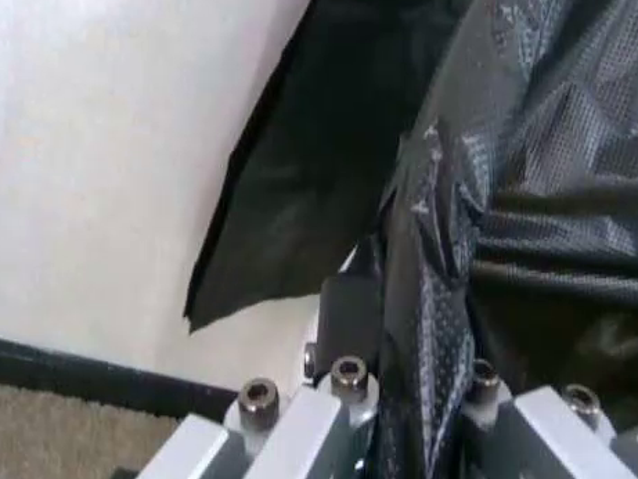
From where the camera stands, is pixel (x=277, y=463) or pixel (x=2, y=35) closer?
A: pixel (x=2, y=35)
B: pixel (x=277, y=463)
B
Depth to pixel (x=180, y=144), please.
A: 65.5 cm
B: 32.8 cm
B
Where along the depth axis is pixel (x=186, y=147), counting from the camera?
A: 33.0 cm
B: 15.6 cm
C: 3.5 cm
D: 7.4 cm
A
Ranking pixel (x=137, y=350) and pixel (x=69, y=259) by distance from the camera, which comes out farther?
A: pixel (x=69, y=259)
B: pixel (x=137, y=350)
B
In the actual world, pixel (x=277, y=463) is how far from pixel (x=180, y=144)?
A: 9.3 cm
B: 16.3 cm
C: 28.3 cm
C
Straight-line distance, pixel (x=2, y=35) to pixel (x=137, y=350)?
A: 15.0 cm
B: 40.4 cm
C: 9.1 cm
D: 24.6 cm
D
